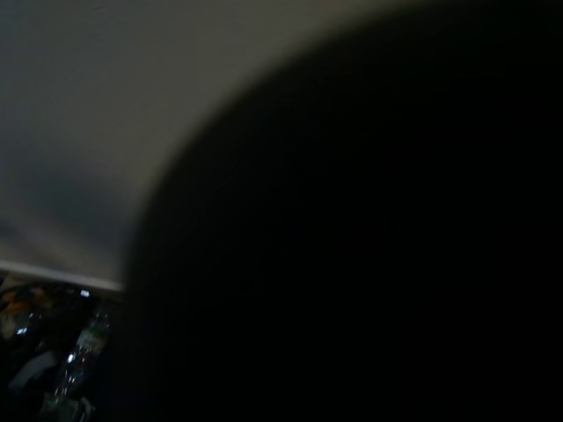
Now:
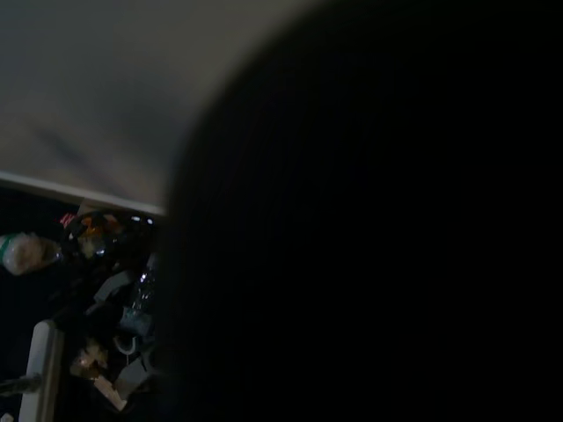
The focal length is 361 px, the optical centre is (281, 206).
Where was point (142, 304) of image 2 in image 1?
[67, 389]
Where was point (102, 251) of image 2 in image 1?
[24, 330]
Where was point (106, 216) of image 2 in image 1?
[32, 290]
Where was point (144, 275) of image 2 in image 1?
[72, 355]
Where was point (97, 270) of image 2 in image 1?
[16, 352]
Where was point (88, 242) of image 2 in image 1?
[9, 319]
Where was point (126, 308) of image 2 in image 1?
[48, 395]
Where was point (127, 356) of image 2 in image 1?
out of view
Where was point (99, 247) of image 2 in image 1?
[22, 325]
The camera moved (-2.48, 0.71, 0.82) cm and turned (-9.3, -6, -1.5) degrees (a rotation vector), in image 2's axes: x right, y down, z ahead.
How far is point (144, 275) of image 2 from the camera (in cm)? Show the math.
In image 1: (72, 355)
Lens distortion: small
Without the rotation = (72, 355) rotated by (9.3, 6, 1.5) degrees = (126, 280)
Shift in x = 126 - 144 = -18 px
Pixels from centre = 126 - 281 = -155 px
Depth = (focal length × move right - pixels from centre × move ahead) / shift = (361 × (-2.48) - (-155) × 0.82) / (-18) = (-895.28 - (-127.1)) / (-18) = -768.18 / (-18) = 42.7 cm
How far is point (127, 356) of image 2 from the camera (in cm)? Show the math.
In image 1: out of view, so can't triangulate
Estimated depth ≈ 40.0 cm
